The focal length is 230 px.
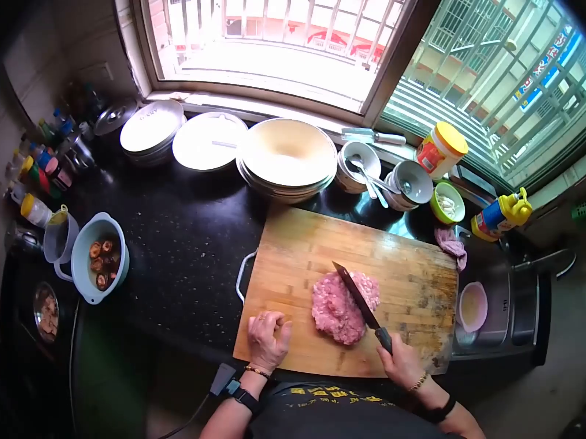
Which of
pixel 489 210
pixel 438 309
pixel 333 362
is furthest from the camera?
pixel 489 210

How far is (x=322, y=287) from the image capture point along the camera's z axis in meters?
0.447

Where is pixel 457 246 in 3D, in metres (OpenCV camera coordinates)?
(0.477, 0.073, 0.520)

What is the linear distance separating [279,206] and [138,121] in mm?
508

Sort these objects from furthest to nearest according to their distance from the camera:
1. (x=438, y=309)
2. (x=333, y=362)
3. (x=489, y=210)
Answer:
(x=489, y=210), (x=438, y=309), (x=333, y=362)

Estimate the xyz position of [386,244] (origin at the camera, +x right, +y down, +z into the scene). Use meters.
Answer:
(0.227, 0.059, 0.509)

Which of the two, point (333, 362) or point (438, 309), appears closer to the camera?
point (333, 362)

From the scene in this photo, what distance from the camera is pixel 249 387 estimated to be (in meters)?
0.298

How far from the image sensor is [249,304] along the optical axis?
0.429m

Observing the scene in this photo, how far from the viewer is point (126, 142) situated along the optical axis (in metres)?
0.454

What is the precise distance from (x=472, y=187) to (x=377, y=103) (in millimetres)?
397

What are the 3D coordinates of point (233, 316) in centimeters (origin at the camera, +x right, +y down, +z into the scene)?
(-12.5, 20.2, 42.8)

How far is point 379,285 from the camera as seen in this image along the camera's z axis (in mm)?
471

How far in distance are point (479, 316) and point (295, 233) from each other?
2.679ft

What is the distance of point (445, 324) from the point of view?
442 millimetres

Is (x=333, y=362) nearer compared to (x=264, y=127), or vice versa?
(x=333, y=362)

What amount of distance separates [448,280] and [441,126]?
0.407m

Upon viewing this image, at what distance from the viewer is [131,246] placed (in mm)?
457

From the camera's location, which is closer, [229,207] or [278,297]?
[278,297]

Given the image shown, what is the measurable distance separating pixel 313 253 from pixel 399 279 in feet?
0.725

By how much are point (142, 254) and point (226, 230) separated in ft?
0.747

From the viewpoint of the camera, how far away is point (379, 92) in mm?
456

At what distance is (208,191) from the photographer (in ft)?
1.808
